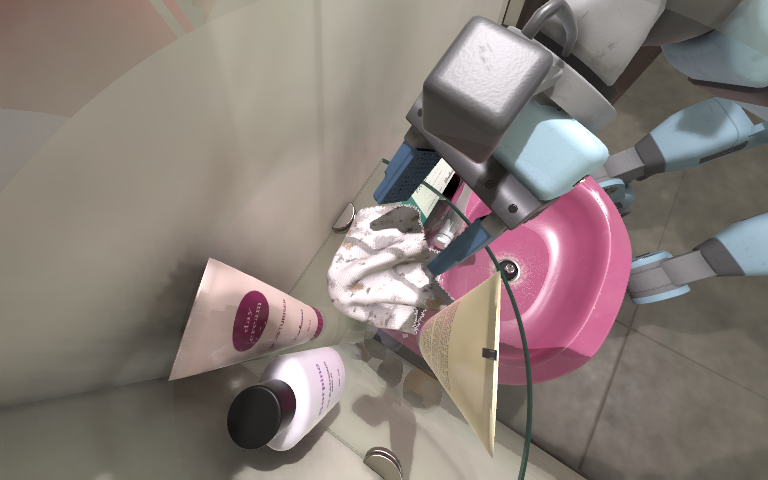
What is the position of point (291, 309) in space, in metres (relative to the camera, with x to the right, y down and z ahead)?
(-0.059, 0.044, 0.177)

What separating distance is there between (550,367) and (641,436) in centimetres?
106.7

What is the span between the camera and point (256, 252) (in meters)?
0.178

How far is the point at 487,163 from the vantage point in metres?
0.148

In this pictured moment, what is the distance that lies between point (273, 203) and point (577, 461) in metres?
1.463

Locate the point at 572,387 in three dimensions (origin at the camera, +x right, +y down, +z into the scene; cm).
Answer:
(76.1, 59.5, 112.6)

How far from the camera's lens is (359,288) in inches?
8.55

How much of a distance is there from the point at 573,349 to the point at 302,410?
1.631ft

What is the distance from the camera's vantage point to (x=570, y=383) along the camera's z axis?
1.131 metres

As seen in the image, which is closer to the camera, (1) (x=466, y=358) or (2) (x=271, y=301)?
(1) (x=466, y=358)

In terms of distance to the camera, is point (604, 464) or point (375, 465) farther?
point (604, 464)

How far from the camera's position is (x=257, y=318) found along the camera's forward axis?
0.149m

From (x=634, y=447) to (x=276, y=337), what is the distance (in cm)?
152.4

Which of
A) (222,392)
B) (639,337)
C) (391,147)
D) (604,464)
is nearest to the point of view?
(222,392)

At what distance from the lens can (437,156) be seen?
8.11 inches

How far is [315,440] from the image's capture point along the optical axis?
0.191m

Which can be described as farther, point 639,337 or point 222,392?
point 639,337

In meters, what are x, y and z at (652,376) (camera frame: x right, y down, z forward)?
(1.076, 0.547, 1.117)

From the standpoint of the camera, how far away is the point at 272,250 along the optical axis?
0.193m

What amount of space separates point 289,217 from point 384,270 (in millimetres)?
84

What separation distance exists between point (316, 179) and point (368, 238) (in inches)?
2.57

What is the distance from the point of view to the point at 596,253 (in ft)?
1.769

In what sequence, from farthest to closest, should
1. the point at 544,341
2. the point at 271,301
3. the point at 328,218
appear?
the point at 544,341
the point at 328,218
the point at 271,301
